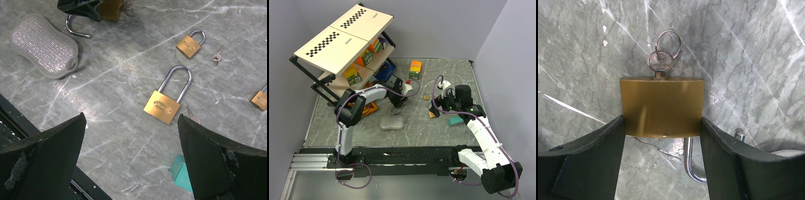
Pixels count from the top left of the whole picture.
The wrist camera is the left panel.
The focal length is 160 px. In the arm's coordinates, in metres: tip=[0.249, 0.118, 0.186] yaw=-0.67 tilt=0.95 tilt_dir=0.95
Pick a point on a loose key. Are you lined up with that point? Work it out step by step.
Loose key: at (217, 55)
Where the gripper would land, going straight down: (142, 115)
Offset right in the picture ≈ 0.147 m
Offset up in the picture ≈ 0.117 m
Picture right, in the arm's axes = (cos(yaw), sin(yaw)) = (cos(-0.67), sin(-0.67)) = (0.784, -0.621)
Picture up, in the arm's axes = (-sin(yaw), cos(yaw)) = (0.621, 0.784)
Move = offset right · picture right + offset up · picture up = 0.147 · (0.784, -0.621) + 0.117 · (0.621, 0.784) = (0.188, 0.000) m
Target = tip + move = (0.249, 0.118) + (0.188, 0.000) = (0.437, 0.118) m
Distance to move = √(0.188² + 0.000²) = 0.188 m
Lined up (within 0.02 m)? 0.188 ≥ 0.02, so no
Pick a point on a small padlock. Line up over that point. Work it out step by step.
Small padlock: at (187, 45)
Where the gripper would land, going straight down: (142, 115)
Offset right in the picture ≈ 0.090 m
Offset up in the picture ≈ 0.134 m
Picture right, in the arm's axes = (cos(yaw), sin(yaw)) = (cos(-0.67), sin(-0.67)) = (0.784, -0.621)
Picture up, in the arm's axes = (-sin(yaw), cos(yaw)) = (0.621, 0.784)
Move = offset right · picture right + offset up · picture up = 0.090 · (0.784, -0.621) + 0.134 · (0.621, 0.784) = (0.154, 0.049) m
Target = tip + move = (0.249, 0.118) + (0.154, 0.049) = (0.403, 0.167) m
Distance to move = √(0.154² + 0.049²) = 0.162 m
Lined up already (within 0.02 m)? 0.162 ≥ 0.02, so no
